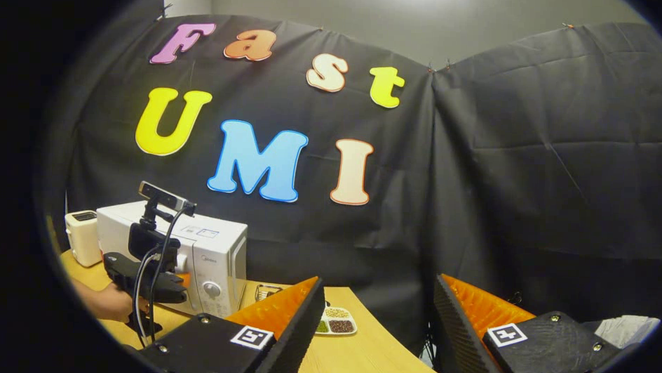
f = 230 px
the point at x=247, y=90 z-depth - 81.0 centimeters
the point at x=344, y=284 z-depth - 86.7 centimeters
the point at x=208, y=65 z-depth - 74.6 centimeters
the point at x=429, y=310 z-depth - 81.8 centimeters
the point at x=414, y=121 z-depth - 99.2 centimeters
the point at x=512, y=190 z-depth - 54.2 centimeters
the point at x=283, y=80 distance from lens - 85.8 centimeters
